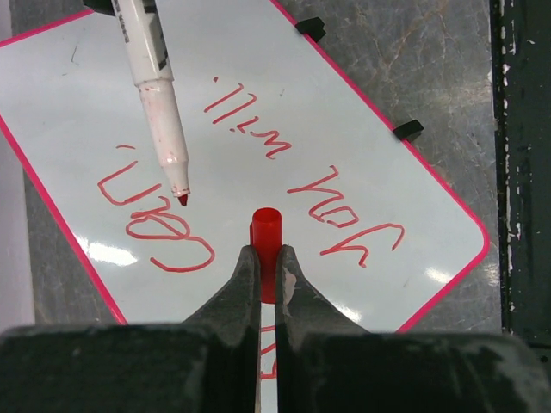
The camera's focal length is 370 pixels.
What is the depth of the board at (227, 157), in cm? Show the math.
Physical size ≈ 30.2 cm
Edges: (93, 281), (332, 63)
Size in pixels = √((332 - 93)² + (281 - 63)²) = 323 px
Distance from the camera = focal length × physical size / size in pixels = 370 × 30.2 / 323 = 34.6 cm
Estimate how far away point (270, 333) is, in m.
0.07
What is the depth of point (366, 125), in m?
0.36
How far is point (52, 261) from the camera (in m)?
0.61
